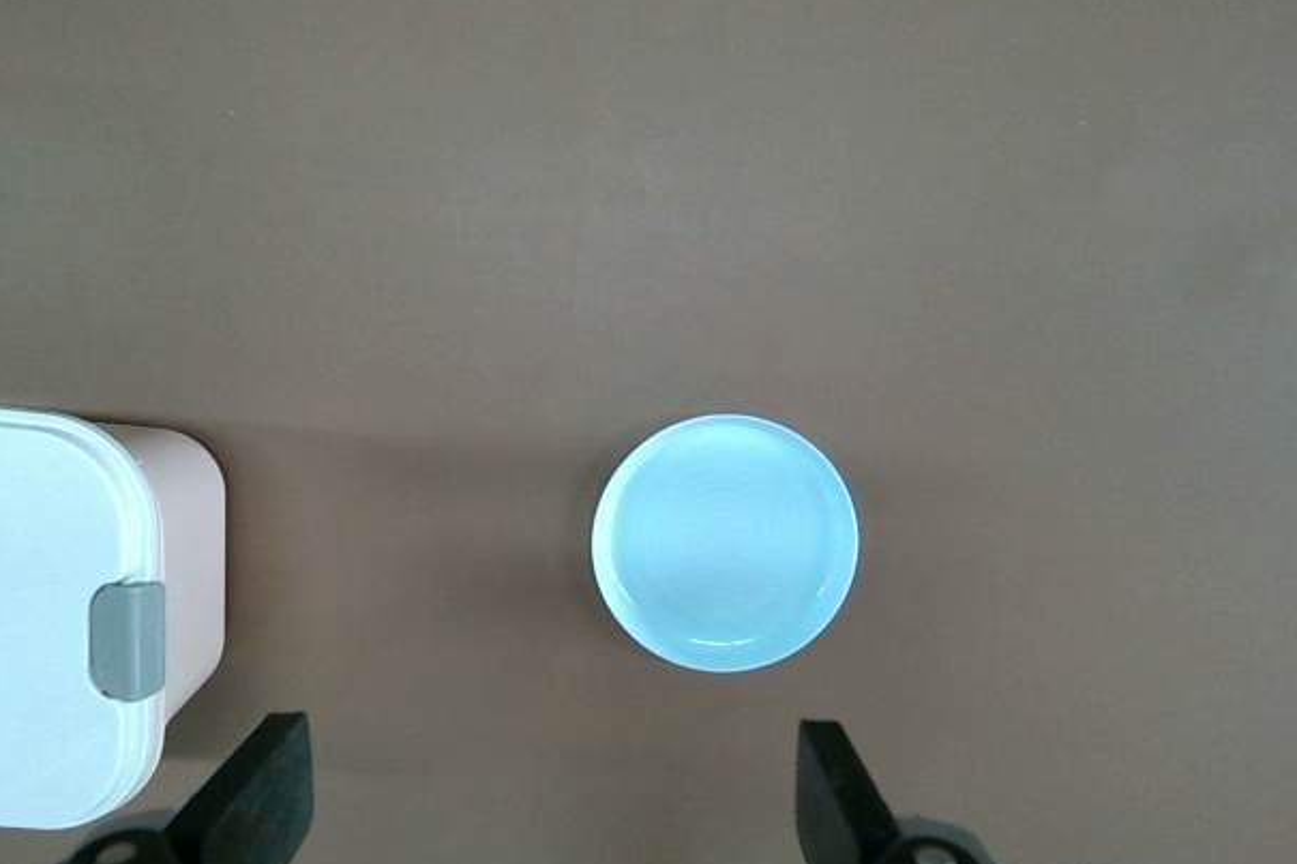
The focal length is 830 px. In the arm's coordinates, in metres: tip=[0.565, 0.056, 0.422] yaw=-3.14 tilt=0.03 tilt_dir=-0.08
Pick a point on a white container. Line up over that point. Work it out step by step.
White container: pixel (76, 534)
Going straight down, the gripper lands at: (616, 452)
Error right in the picture ≈ -0.287 m
Error up in the picture ≈ -0.022 m
Picture right, in the arm's axes = (cos(yaw), sin(yaw)) = (cos(-3.14), sin(-3.14)) = (-1.000, -0.002)
Picture up, in the arm's axes = (-sin(yaw), cos(yaw)) = (0.002, -1.000)
Move = error right × picture right + error up × picture up = -0.287 × (-1.000, -0.002) + (-0.022) × (0.002, -1.000) = (0.287, 0.023) m
Goal = tip + move = (0.565, 0.056) + (0.287, 0.023) = (0.852, 0.079) m
Length of the move = √(0.287² + 0.023²) = 0.288 m
Lined up already (within 0.02 m)? 0.288 ≥ 0.02, so no
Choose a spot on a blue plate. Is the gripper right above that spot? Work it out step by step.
Blue plate: pixel (727, 524)
Going straight down, the gripper lands at: (616, 452)
Error right in the picture ≈ 0.079 m
Error up in the picture ≈ -0.051 m
Picture right, in the arm's axes = (cos(yaw), sin(yaw)) = (cos(-3.14), sin(-3.14)) = (-1.000, -0.002)
Picture up, in the arm's axes = (-sin(yaw), cos(yaw)) = (0.002, -1.000)
Move = error right × picture right + error up × picture up = 0.079 × (-1.000, -0.002) + (-0.051) × (0.002, -1.000) = (-0.079, 0.051) m
Goal = tip + move = (0.565, 0.056) + (-0.079, 0.051) = (0.486, 0.107) m
Length of the move = √((-0.079)² + 0.051²) = 0.094 m
Lined up (within 0.02 m)? 0.094 ≥ 0.02, so no
